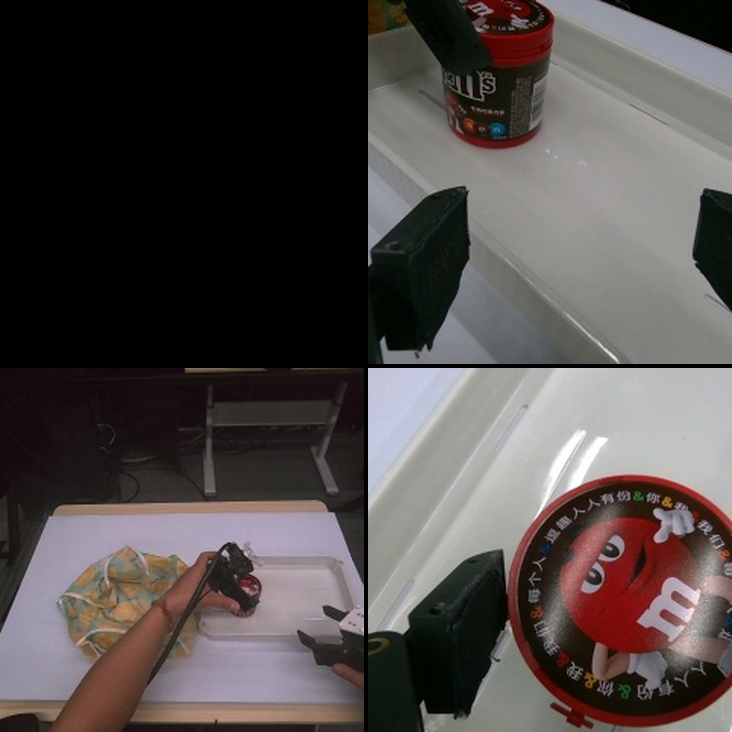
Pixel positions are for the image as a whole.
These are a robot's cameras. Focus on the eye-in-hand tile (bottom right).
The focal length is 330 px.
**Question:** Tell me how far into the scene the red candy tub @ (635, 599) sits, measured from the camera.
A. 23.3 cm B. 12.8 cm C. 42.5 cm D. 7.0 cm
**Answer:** D. 7.0 cm

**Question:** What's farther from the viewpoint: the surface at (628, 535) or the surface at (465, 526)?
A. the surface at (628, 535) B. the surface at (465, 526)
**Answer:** B. the surface at (465, 526)

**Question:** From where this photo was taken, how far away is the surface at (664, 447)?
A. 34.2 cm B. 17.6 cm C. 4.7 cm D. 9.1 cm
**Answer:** B. 17.6 cm

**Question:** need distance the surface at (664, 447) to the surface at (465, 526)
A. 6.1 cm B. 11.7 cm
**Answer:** B. 11.7 cm

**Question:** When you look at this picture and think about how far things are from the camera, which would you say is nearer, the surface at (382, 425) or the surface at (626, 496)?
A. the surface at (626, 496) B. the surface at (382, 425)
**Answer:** A. the surface at (626, 496)

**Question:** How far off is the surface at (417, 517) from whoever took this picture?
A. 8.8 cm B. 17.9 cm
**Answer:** B. 17.9 cm

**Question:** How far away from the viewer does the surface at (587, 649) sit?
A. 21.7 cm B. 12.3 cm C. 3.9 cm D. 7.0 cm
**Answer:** D. 7.0 cm

